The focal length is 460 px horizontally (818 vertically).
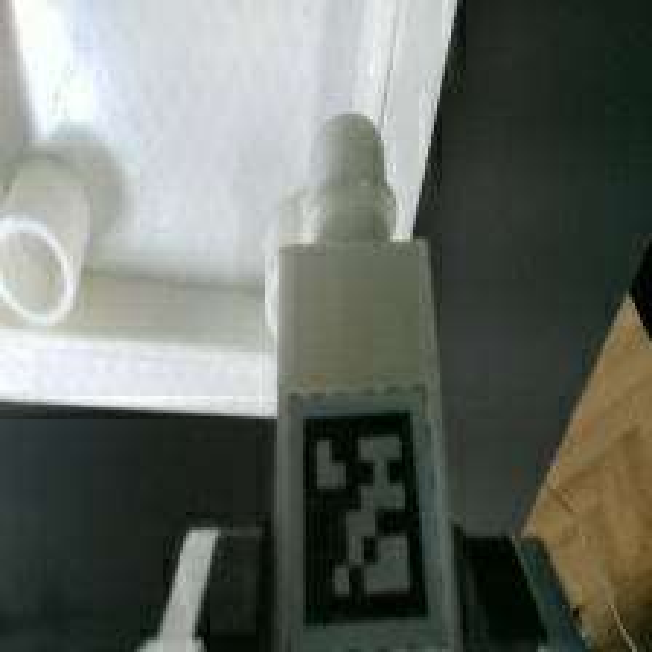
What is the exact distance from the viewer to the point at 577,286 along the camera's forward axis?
0.265m

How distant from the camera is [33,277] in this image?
0.660ft

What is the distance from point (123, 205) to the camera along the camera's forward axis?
0.216 metres

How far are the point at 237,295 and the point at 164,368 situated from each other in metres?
0.041

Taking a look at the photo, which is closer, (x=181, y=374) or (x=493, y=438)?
(x=181, y=374)

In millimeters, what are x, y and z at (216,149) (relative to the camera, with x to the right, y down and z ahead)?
(-52, -44, 210)

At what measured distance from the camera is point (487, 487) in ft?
1.099

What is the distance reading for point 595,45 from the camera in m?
0.208

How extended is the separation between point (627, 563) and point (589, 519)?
1.081ft

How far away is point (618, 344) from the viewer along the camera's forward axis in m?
1.343

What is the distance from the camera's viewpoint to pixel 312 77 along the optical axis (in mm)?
201

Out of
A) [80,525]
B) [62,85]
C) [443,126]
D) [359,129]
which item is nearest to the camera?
[359,129]

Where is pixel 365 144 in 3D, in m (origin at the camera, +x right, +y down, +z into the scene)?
(0.007, -0.022, 0.100)

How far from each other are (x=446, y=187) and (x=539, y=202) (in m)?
0.051

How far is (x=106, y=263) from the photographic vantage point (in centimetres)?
22.7

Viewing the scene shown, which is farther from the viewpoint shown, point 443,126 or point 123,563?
point 123,563

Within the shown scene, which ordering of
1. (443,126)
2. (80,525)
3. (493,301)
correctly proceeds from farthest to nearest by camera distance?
1. (80,525)
2. (493,301)
3. (443,126)

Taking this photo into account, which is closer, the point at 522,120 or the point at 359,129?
the point at 359,129

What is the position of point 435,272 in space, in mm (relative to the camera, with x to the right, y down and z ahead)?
(57, -15, 251)

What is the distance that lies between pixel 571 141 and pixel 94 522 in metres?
0.314

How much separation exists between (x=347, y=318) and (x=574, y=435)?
1.613 meters

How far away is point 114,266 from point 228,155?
0.068 m

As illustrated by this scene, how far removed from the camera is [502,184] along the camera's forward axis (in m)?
0.233
